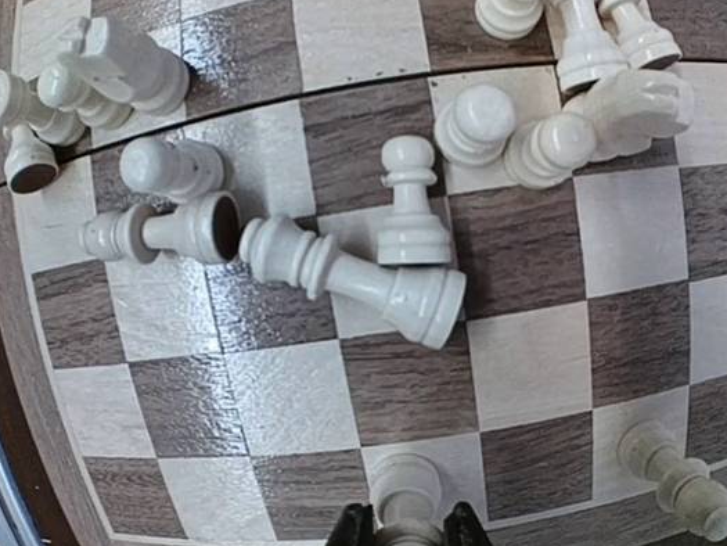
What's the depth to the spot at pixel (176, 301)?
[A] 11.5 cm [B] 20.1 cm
A
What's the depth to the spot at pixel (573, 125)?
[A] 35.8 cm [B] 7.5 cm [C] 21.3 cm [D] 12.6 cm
B
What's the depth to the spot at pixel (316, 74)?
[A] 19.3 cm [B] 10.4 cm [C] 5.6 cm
B
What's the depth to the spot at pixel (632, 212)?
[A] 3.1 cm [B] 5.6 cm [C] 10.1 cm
C
